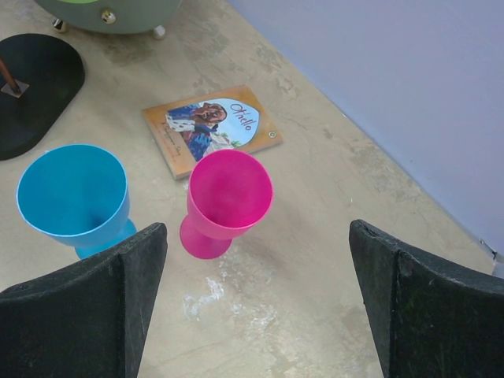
If a plan requires the book to be right of the gripper in the camera view, is that requirement met? Return JSON. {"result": "no"}
Plotting raw top-origin pixel (x, y) centers on a standard y-up chart, which point sits nearer the chart's bottom, the book or the pink plastic goblet? Return JSON. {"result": "the book"}
Scanning this photo from bottom to top, which of the book or the pink plastic goblet do you reach last? Return JSON. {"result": "the book"}
